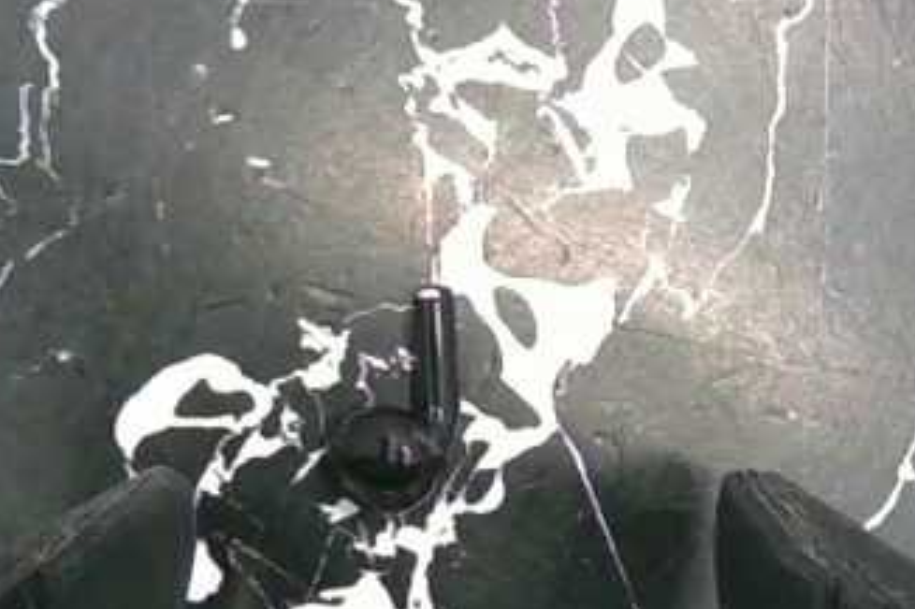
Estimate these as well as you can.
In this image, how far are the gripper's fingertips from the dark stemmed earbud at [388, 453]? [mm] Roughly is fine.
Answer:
14 mm
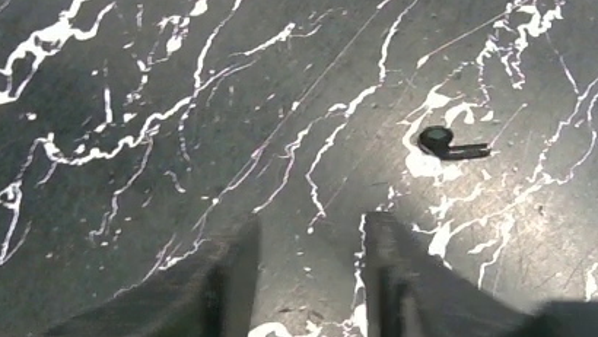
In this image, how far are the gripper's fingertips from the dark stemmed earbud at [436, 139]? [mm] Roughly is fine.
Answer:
125 mm
